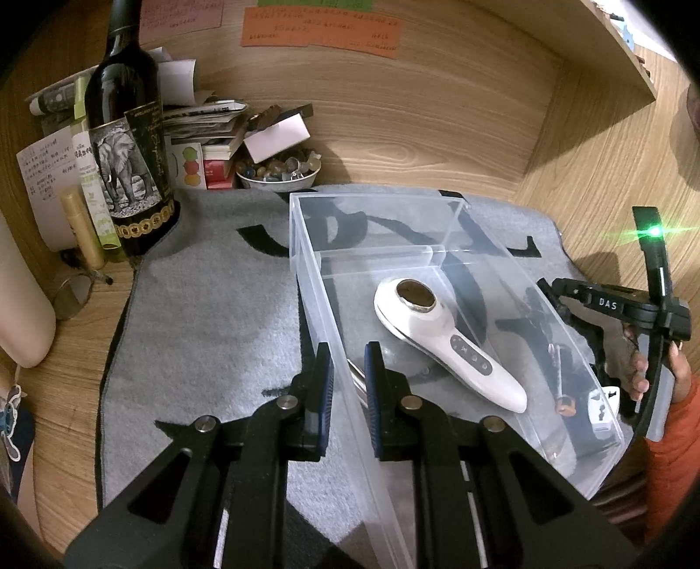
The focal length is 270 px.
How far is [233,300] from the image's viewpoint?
0.204 meters

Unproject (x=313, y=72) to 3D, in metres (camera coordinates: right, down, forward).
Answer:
(-0.048, -0.278, 0.272)

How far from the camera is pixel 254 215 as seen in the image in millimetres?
272

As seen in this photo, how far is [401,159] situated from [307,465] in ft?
1.368

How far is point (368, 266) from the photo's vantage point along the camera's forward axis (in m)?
0.252

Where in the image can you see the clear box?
[460, 228]

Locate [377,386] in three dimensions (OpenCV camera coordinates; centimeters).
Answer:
(0.9, 3.6, 8.8)

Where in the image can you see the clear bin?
[481, 258]

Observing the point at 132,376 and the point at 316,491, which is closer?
the point at 316,491

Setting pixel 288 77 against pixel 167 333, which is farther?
pixel 288 77

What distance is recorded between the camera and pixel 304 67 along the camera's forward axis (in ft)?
0.866

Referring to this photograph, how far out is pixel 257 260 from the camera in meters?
0.238

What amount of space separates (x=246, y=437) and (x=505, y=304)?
0.673 feet

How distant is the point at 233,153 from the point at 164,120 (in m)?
0.090

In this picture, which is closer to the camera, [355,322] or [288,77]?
[355,322]

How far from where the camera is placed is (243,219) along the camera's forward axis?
267 mm

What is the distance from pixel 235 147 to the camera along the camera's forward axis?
24.8 cm

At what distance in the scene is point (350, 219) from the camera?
0.216 m

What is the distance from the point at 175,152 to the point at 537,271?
1.543 ft
